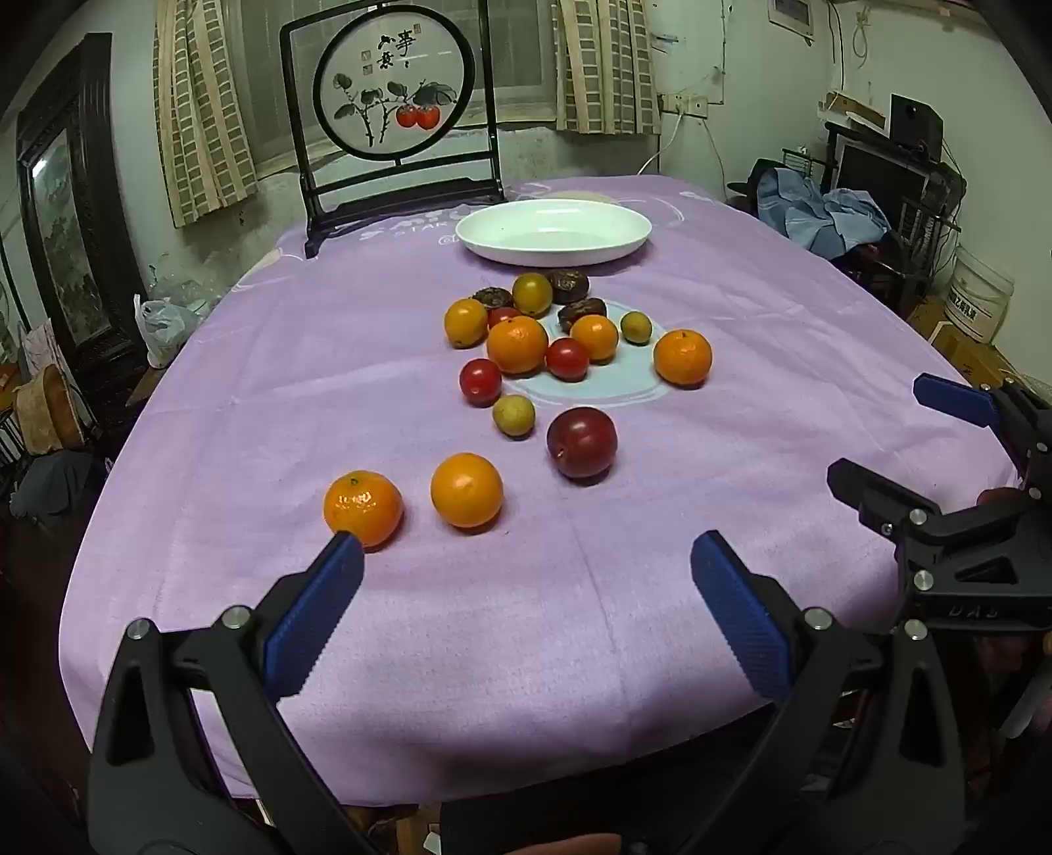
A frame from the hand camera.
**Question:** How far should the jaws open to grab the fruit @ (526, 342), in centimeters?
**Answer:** about 4.4 centimeters

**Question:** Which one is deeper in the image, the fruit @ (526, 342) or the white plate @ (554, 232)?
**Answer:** the white plate

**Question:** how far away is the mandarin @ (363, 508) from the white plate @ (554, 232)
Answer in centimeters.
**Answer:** about 46.3 centimeters

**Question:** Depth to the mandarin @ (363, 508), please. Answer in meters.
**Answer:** about 0.181 meters

